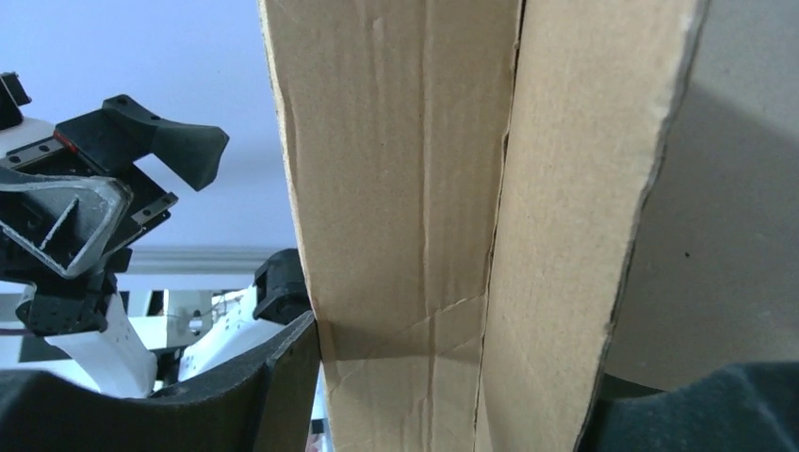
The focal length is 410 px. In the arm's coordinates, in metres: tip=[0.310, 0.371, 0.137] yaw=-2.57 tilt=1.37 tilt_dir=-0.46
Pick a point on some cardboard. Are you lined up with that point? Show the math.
Cardboard: at (395, 74)
Where the gripper would land if lowered vertically: (634, 303)
Offset right in the image ≈ 0.060 m (measured in the arm's xy plane; from this camera angle, the point appears left of the landing spot)
Offset up in the image ≈ 0.051 m
Image right, in the arm's axes = (cos(yaw), sin(yaw)) = (cos(-2.57), sin(-2.57)) = (-0.841, -0.541)
Image up, in the arm's axes = (-sin(yaw), cos(yaw)) = (0.541, -0.841)
Move = offset right × image right + offset up × image up = 0.060 × (-0.841, -0.541) + 0.051 × (0.541, -0.841) = (-0.023, -0.075) m
New position = tip + move = (0.310, 0.371) + (-0.023, -0.075) = (0.287, 0.296) m
Distance to move = √((-0.023)² + (-0.075)²) = 0.078 m
Lined up (within 0.02 m)? 0.078 ≥ 0.02, so no
